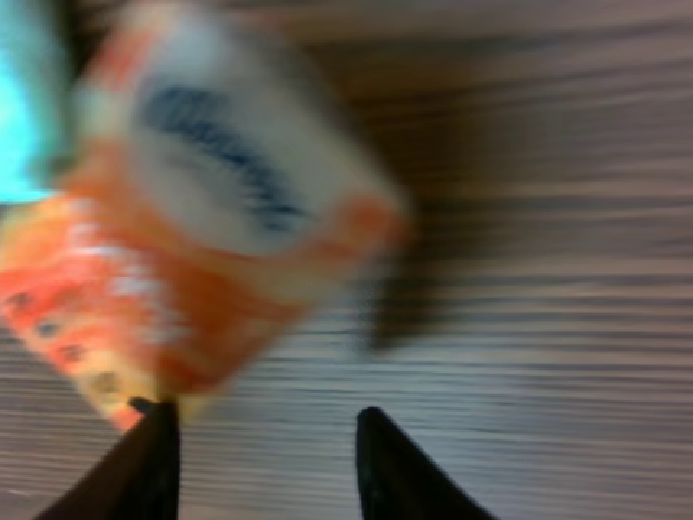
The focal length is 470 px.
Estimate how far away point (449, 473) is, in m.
0.117
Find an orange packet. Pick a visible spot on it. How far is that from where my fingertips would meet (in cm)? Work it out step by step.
Where the fingertips would meet: at (279, 430), depth ≈ 9.5 cm
Orange packet: at (224, 208), depth ≈ 7.3 cm
Ahead = object depth − fingertip depth = 7.3 − 9.5 = -2.2 cm
Right of the fingertips ≈ -0.8 cm
Down from the fingertips ≈ -4.3 cm
Distance = √(ahead² + right² + down²) = √((-2.2)² + (-0.8)² + (-4.3)²) = 4.9 cm
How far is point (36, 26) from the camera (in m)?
0.071
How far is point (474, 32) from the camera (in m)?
0.081
